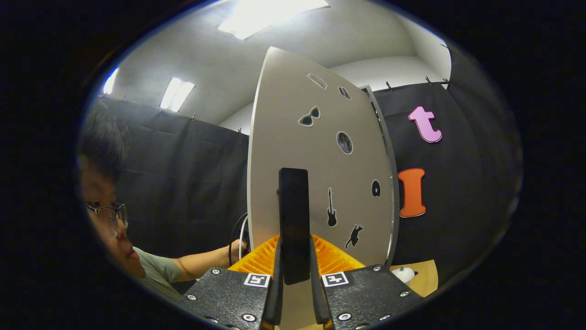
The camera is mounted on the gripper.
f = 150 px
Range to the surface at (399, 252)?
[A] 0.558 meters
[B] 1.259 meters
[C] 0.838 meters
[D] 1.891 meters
[A] 0.558 meters
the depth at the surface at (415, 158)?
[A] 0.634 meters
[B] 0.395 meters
[A] 0.634 meters
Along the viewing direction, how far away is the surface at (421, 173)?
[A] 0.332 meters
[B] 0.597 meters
[B] 0.597 meters
